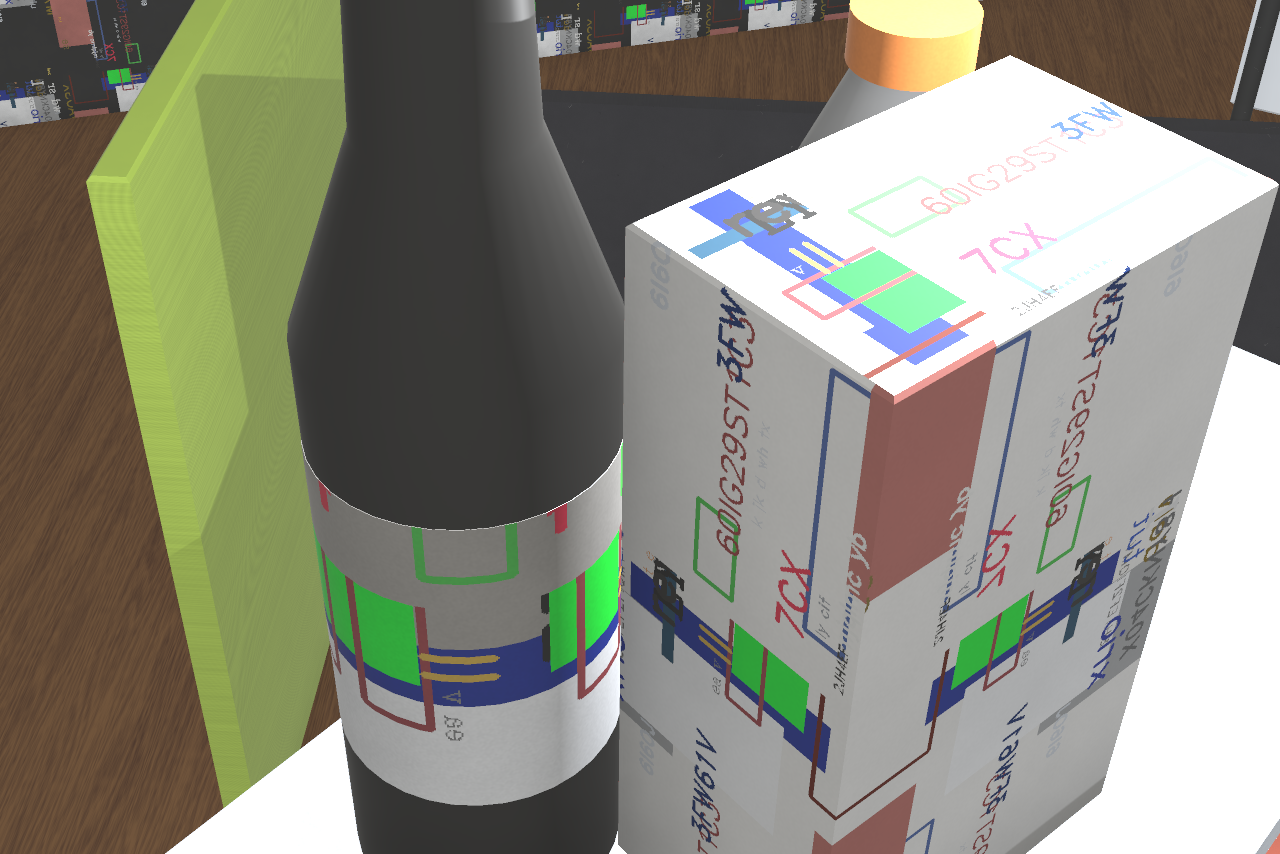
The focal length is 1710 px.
Depth check: which is nearer the camera, the box @ (x=913, y=468) or point (x=307, y=761)? The box @ (x=913, y=468) is closer to the camera.
Please tell me the depth of point (x=945, y=25) as seen from the camera. About 379 mm.
Is the gap between the camera and point (x=508, y=558) smaller than 100 mm? No.
From the camera, how far is point (x=140, y=323)? Close to 1578 mm.
the depth at point (x=622, y=445)? Around 315 mm.
Estimate how far from the lens point (x=131, y=57) is. About 3474 mm.
What's the z-distance of point (x=1053, y=296) from the camera? It's roughly 265 mm from the lens.
how far the box @ (x=913, y=468) from point (x=508, y=558) I'd say 80 mm.
